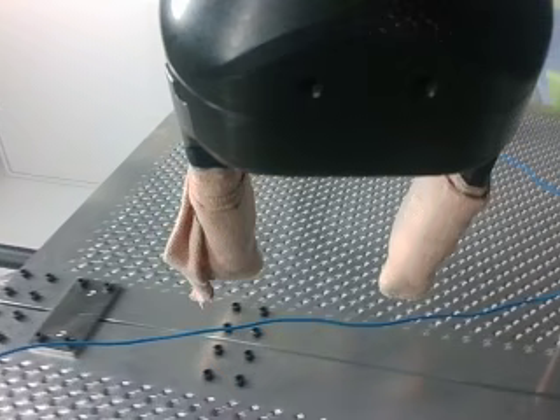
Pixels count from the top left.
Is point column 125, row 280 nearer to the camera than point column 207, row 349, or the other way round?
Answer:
Point column 207, row 349
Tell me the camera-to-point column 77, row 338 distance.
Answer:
51.8 cm
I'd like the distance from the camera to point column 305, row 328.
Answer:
53.8 cm
